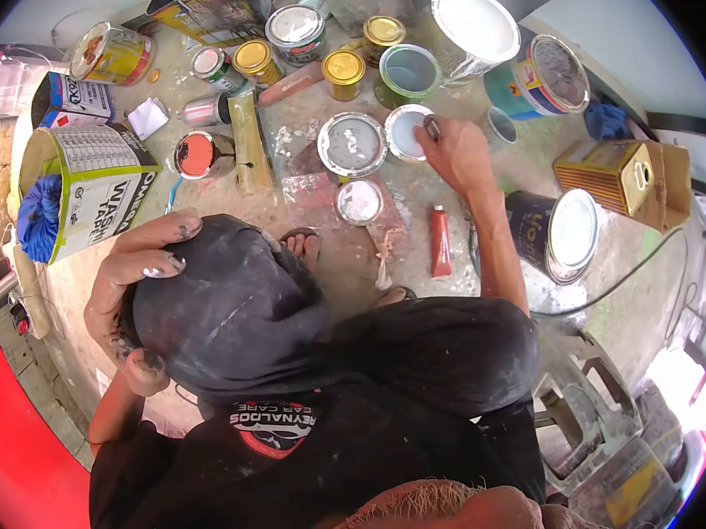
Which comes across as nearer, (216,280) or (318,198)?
(216,280)

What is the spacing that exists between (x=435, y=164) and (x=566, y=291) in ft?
2.334

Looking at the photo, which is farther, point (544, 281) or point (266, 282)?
point (544, 281)

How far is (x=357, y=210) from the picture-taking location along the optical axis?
566 mm

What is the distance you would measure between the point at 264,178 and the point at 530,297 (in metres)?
0.769

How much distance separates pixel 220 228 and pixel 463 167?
0.919 ft

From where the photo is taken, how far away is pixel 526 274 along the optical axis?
0.650 m

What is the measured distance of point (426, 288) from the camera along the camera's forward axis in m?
0.654

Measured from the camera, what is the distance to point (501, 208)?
31.0cm

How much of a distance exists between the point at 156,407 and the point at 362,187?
46.46 inches

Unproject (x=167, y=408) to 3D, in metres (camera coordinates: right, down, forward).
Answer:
(-0.768, 0.601, 0.817)

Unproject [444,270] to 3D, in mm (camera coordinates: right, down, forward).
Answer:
(217, 12, 618)

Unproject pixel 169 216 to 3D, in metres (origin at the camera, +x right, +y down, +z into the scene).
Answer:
(-0.123, -0.034, 0.151)

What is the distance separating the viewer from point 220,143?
0.449m

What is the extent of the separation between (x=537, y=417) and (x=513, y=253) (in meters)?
0.758

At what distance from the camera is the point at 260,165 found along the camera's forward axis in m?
0.536

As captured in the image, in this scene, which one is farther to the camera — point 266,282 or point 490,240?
point 490,240

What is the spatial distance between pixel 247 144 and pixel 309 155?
0.142m

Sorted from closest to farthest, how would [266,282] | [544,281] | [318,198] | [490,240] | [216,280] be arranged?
[216,280], [266,282], [490,240], [318,198], [544,281]

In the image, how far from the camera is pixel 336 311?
0.683m

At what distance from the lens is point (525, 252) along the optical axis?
498 mm

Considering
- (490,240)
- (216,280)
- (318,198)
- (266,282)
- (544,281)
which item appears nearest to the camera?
(216,280)

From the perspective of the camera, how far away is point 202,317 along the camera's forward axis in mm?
135
